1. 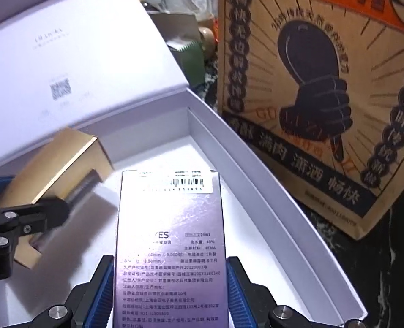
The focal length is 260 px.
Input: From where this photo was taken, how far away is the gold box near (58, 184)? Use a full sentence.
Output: From the viewpoint of this photo, the gold box near (58, 184) is 14.8 cm away.
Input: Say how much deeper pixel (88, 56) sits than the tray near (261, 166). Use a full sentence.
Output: The distance from the camera to pixel (88, 56) exceeds that to the tray near (261, 166) by 6.3 cm.
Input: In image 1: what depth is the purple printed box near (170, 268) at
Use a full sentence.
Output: Along the camera's viewing axis, the purple printed box near (170, 268) is 10.4 cm out.
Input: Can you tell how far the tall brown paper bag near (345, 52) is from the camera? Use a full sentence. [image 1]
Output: The camera is separated from the tall brown paper bag near (345, 52) by 11.8 cm.
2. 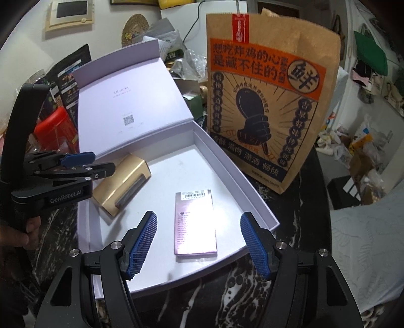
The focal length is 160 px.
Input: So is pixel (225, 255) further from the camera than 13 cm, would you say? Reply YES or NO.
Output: YES
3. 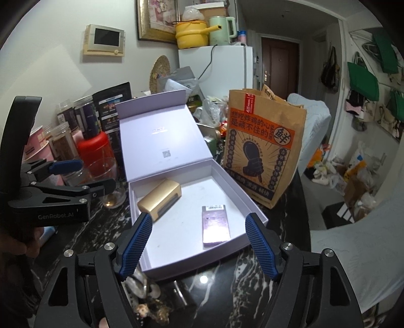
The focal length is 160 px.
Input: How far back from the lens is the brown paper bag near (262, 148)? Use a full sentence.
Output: The z-distance from the camera to the brown paper bag near (262, 148) is 28.3 cm.
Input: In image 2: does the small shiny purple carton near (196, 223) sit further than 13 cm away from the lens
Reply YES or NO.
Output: YES
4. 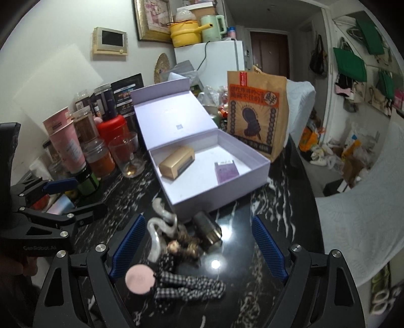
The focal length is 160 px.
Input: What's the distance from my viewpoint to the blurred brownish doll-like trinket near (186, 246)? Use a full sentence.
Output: The estimated depth of the blurred brownish doll-like trinket near (186, 246) from the camera is 22.4 cm.
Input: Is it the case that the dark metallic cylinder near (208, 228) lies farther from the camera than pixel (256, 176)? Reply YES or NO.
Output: NO
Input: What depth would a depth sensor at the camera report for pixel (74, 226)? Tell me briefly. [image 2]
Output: The camera depth at pixel (74, 226) is 20.7 cm.
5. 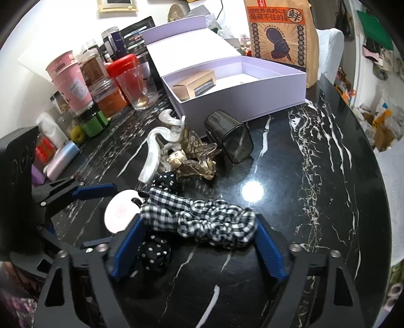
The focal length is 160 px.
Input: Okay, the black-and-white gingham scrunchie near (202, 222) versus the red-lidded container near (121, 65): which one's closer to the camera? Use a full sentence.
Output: Out of the black-and-white gingham scrunchie near (202, 222) and the red-lidded container near (121, 65), closest to the camera is the black-and-white gingham scrunchie.
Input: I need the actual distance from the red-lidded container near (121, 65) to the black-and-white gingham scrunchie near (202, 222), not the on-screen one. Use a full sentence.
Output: The direct distance between the red-lidded container near (121, 65) and the black-and-white gingham scrunchie near (202, 222) works out to 45.1 cm.
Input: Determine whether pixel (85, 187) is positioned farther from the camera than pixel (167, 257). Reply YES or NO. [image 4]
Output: YES
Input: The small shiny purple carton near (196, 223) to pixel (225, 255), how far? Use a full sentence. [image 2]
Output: distance from the small shiny purple carton near (196, 223) to pixel (225, 255) is roughly 5.5 cm
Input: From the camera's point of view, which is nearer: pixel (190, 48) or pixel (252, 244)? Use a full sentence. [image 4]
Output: Of pixel (252, 244) and pixel (190, 48), the one nearer the lens is pixel (252, 244).
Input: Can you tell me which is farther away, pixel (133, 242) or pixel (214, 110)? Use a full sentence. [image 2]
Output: Of pixel (133, 242) and pixel (214, 110), the camera is farther from pixel (214, 110).
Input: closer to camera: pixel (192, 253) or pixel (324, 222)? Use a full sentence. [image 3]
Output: For pixel (192, 253) versus pixel (324, 222), closer to the camera is pixel (192, 253).
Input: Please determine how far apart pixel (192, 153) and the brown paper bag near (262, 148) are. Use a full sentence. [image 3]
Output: Pixel (192, 153) and the brown paper bag near (262, 148) sit about 18.0 cm from each other.
